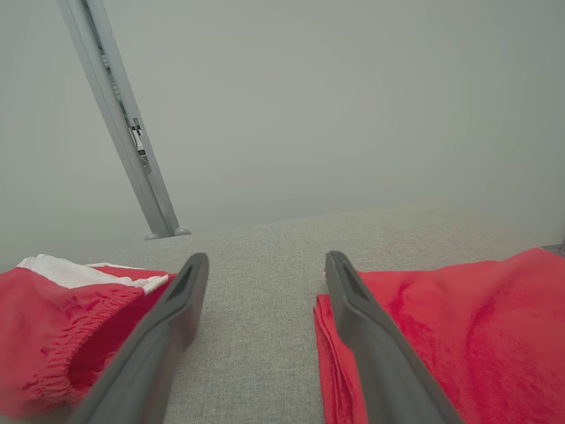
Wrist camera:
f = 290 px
Please tell me whether the spot at pixel (239, 56) or the spot at pixel (181, 215) is farther from the camera. I think the spot at pixel (181, 215).
Looking from the camera, how much further away is the spot at pixel (517, 220) than the spot at pixel (150, 85)? I'd say 4.9 in.
Please tell me the depth of the spot at pixel (421, 328) as seen from the camera. Roughly 7.3 in from the viewpoint.
Report the depth value at the spot at pixel (442, 56). The camera is 24.1 in from the spot at pixel (442, 56).
How far into the scene is the spot at pixel (143, 46), counting from the camera? That's 23.3 in.
how far away is the spot at pixel (421, 328) from the spot at pixel (181, 215) Somewhere around 24.7 in.
